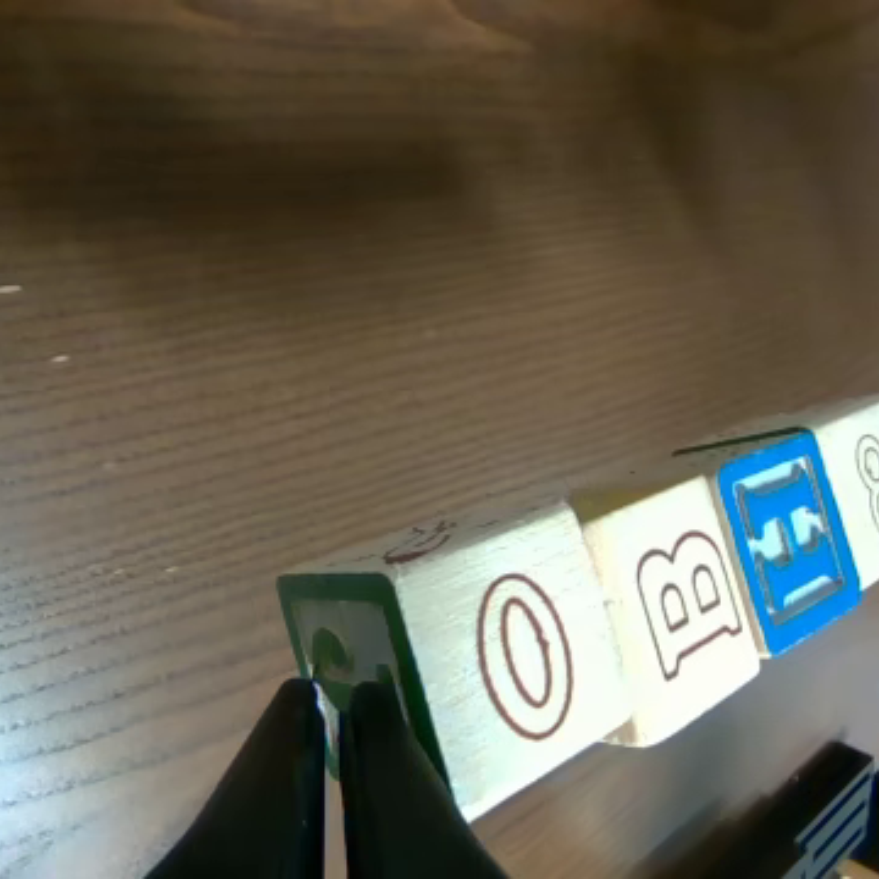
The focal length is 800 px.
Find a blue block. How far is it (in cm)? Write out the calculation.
Location: (787, 528)
Opposite edges: (761, 450), (818, 629)
Span in pixels = sqrt((818 - 761)^2 + (629 - 450)^2) = 188 px
Physical span: about 3.0 cm
Distance from the camera = focal length * physical span / span in pixels = 800 * 3.0 / 188 = 12.8 cm
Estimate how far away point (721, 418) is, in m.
0.347
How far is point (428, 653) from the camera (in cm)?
8.9
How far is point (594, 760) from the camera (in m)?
0.334
